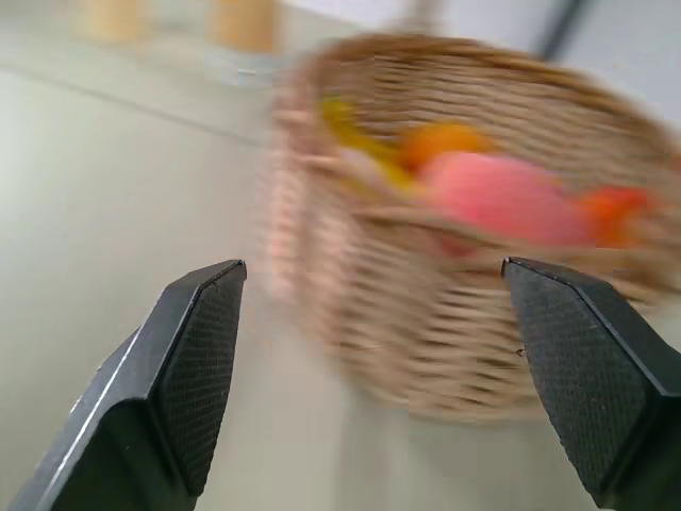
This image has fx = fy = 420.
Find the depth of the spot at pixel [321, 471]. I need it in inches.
6.3
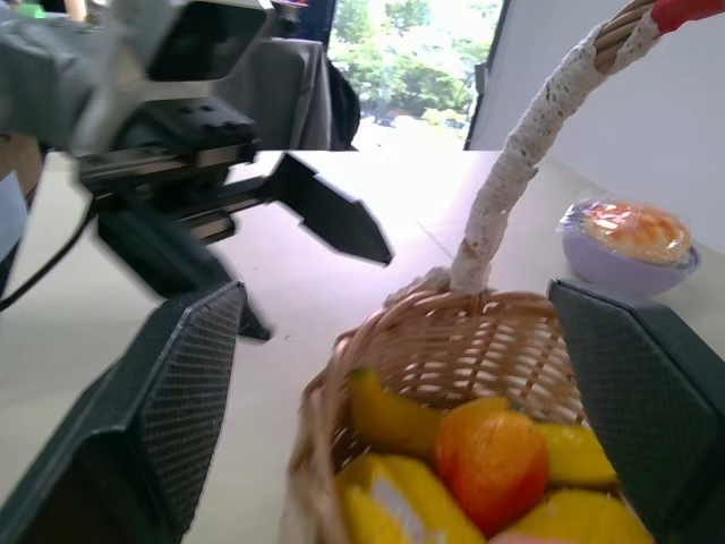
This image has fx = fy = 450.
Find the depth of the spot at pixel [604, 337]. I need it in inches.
3.2
